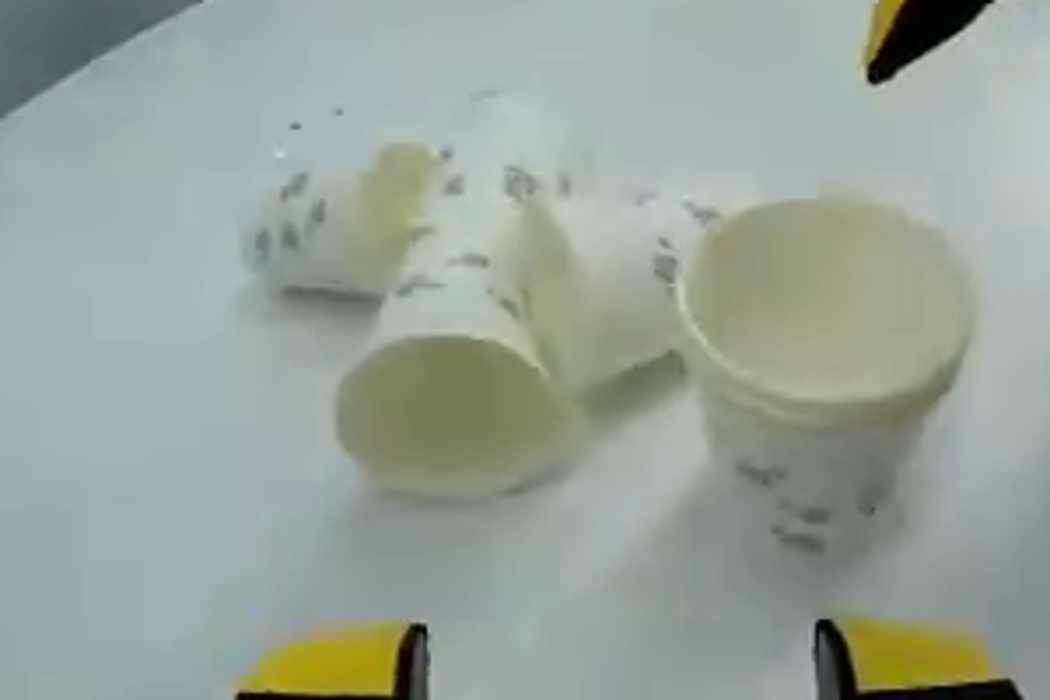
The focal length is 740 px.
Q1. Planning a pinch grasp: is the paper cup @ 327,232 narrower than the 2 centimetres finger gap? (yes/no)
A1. no

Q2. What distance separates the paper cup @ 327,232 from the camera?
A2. approx. 29.5 centimetres

